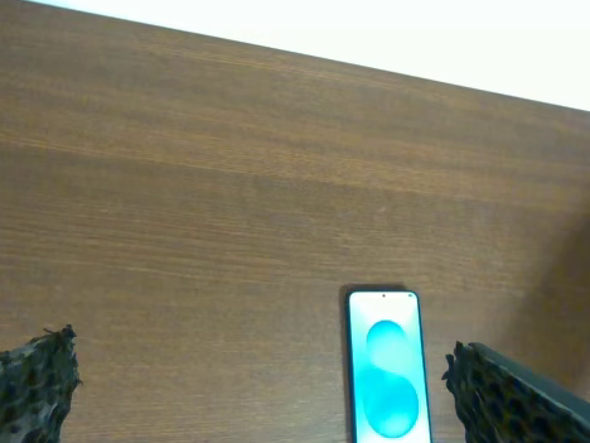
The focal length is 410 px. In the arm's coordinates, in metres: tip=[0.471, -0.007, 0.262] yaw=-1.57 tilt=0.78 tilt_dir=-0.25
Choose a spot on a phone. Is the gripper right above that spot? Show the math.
Phone: pixel (383, 309)
Going straight down, the gripper lands at: (192, 346)
Error right in the image ≈ 0.178 m
Error up in the image ≈ 0.035 m
Image right, in the arm's axes = (cos(yaw), sin(yaw)) = (cos(-1.57), sin(-1.57)) = (0.001, -1.000)
Image up, in the arm's axes = (-sin(yaw), cos(yaw)) = (1.000, 0.001)
Move = error right × image right + error up × image up = 0.178 × (0.001, -1.000) + 0.035 × (1.000, 0.001) = (0.035, -0.178) m
New position = tip + move = (0.471, -0.007) + (0.035, -0.178) = (0.506, -0.185) m
Distance to move = √(0.035² + (-0.178)²) = 0.181 m
Lined up (within 0.02 m)? 0.181 ≥ 0.02, so no
